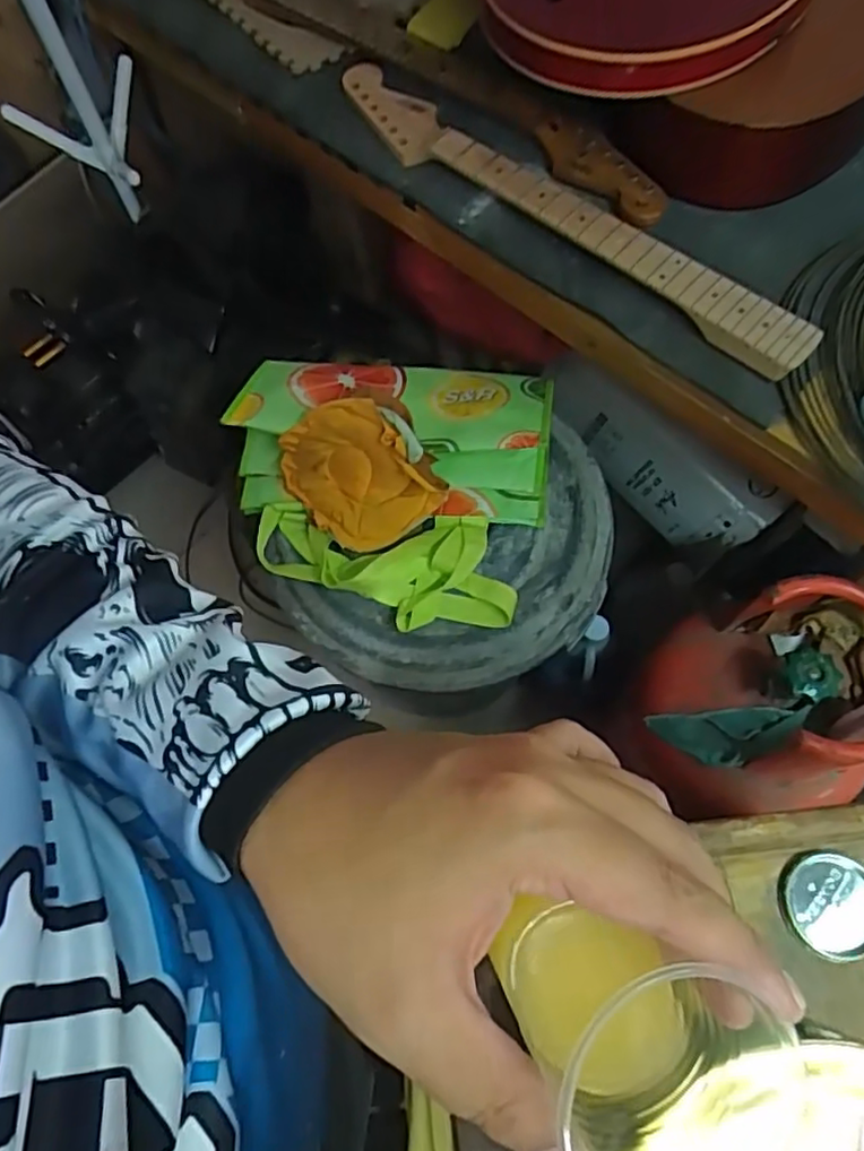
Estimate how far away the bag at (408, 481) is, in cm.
83.0
